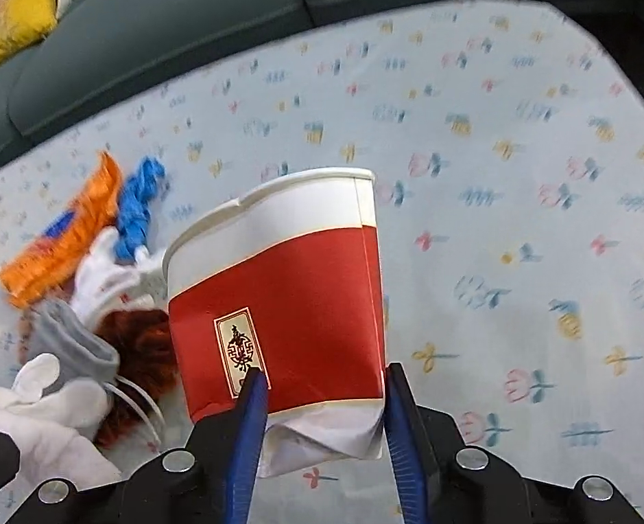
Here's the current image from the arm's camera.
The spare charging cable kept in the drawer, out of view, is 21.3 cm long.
From the camera's point of view, is the crumpled red-and-white paper cup at (282,295) more than 8 cm away? Return JSON.
=> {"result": true}
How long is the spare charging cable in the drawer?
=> 21.3 cm
9 cm — is the point at (332,465) closer than that to the camera? Return JSON.
=> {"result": false}
Say whether the floral-clothed counter at (564,199) is located less than 30 cm from the camera that shot this. Return JSON.
=> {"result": true}
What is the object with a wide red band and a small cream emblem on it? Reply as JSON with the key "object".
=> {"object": "paper cup"}
Need depth of the point at (156,389) from the camera. [centimetres] Roughly is fine. Return JSON.
=> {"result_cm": 21}
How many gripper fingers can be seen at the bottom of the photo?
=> Two gripper fingers can be seen.
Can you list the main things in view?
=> Paper cup, orange wrapper, blue wrapper, white and grey soft items, brown fuzzy item, patterned tablecloth, dark green sofa, yellow cushion, gripper
